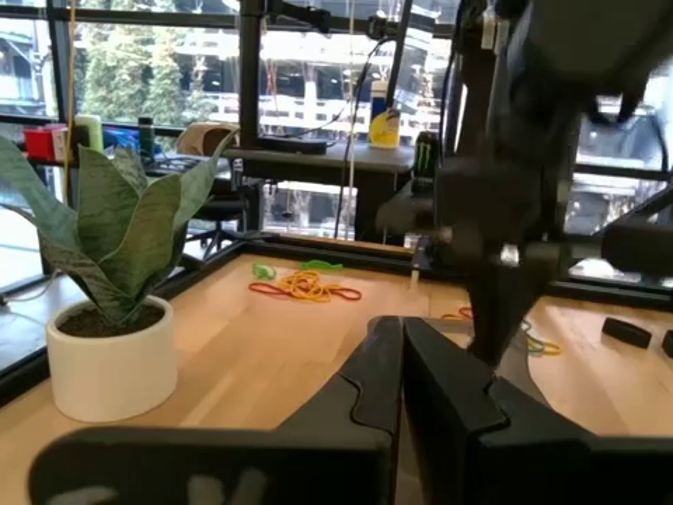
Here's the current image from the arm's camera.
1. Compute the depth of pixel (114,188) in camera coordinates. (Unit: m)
The camera is 0.30 m from pixel (114,188).
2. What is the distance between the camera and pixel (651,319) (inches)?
Its depth is about 26 in.
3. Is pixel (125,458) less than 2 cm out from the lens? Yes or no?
No.
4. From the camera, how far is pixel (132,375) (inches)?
Around 14 in.
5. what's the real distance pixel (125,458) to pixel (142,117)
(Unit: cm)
I get 280 cm.
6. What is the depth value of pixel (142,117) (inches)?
Depth: 99 in.
